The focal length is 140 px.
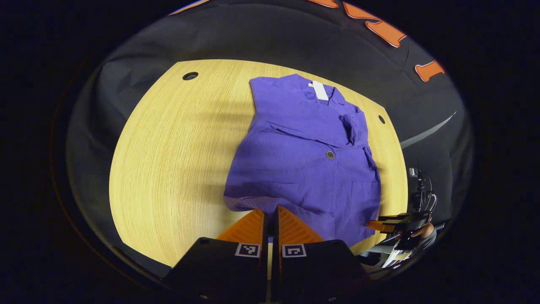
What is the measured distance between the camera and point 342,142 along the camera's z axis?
326 mm

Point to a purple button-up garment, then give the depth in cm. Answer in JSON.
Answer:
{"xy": [303, 168], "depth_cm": 28.6}

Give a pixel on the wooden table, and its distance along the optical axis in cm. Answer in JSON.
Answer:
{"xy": [168, 148], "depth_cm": 24.6}

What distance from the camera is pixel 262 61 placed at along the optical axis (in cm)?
40.9

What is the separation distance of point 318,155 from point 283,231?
0.248m

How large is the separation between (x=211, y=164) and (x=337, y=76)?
0.604 meters

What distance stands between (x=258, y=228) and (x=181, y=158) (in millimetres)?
242

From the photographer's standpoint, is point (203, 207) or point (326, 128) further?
point (326, 128)

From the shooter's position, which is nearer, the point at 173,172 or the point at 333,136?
the point at 173,172

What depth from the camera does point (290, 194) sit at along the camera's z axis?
10.12 inches

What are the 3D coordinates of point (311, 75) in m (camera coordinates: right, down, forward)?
(0.180, -0.384, 0.455)

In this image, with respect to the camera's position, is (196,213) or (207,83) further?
(207,83)

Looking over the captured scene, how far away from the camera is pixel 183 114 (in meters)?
0.284

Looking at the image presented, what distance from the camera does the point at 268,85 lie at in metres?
0.359

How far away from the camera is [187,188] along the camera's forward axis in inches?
8.95

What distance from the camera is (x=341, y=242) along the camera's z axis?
0.063 m

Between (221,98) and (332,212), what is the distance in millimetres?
434

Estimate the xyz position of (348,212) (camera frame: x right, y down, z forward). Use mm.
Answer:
(196, 158, 263)

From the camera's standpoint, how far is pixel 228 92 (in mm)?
337
